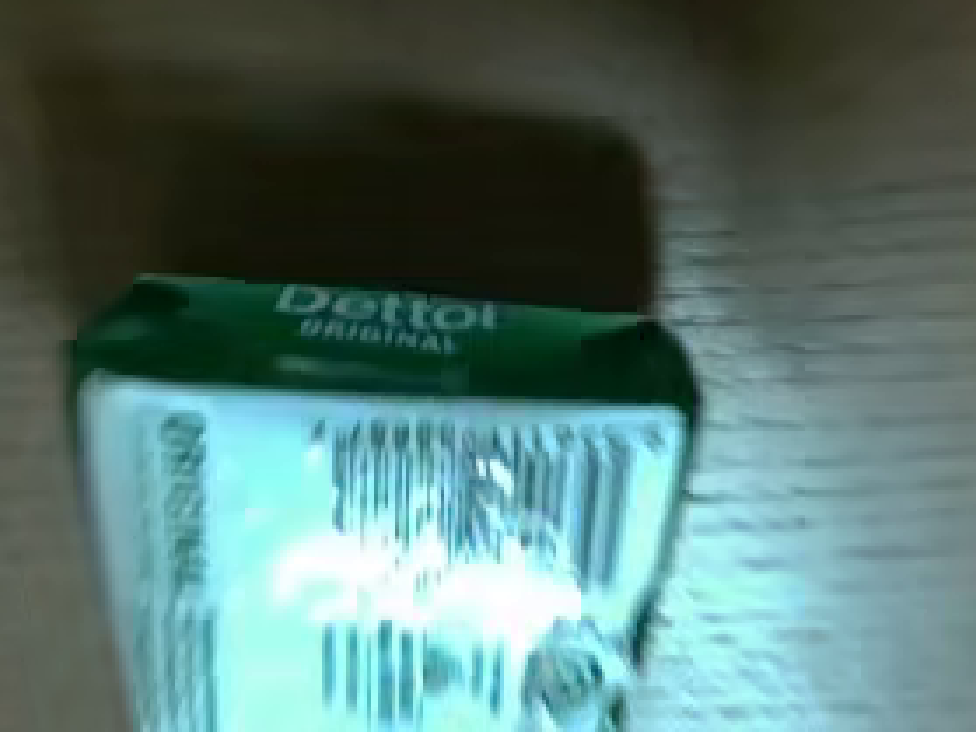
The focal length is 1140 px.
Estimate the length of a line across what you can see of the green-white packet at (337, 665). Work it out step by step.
True size ~ 4.7 cm
Opposite edges: (124, 654), (627, 682)
Size in the image = sqrt((627 - 124)**2 + (682 - 654)**2) = 504 px
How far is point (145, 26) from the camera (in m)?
0.104
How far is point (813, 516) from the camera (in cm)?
13.1
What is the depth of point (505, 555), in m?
0.100
